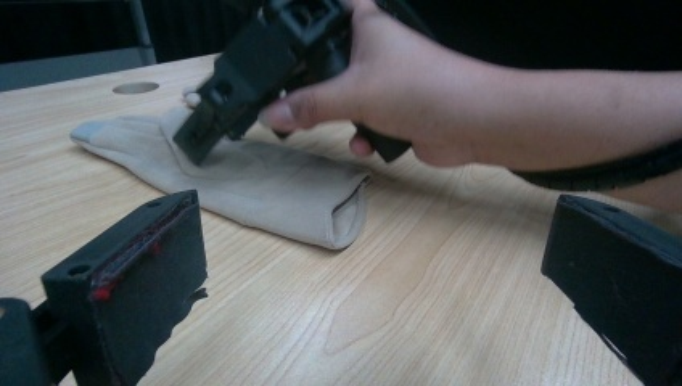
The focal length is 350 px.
which one is more distant the surface at column 324, row 219 or the surface at column 28, row 114 The surface at column 28, row 114.
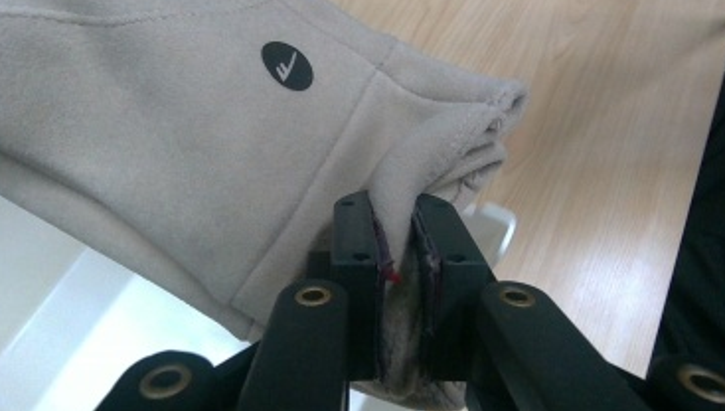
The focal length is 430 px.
which one is more distant the surface at column 24, row 323 or the surface at column 457, row 151 The surface at column 24, row 323.
